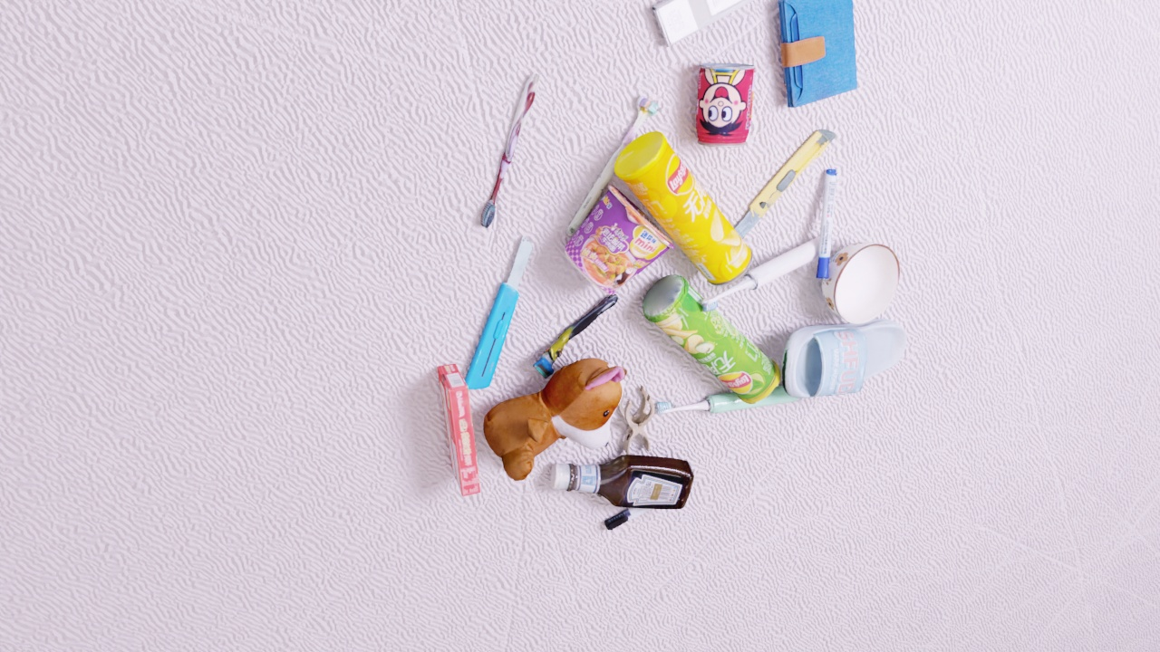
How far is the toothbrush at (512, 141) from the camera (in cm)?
96.8
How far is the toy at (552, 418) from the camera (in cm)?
105.5
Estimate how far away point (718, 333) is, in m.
1.07
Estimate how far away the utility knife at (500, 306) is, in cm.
103.8
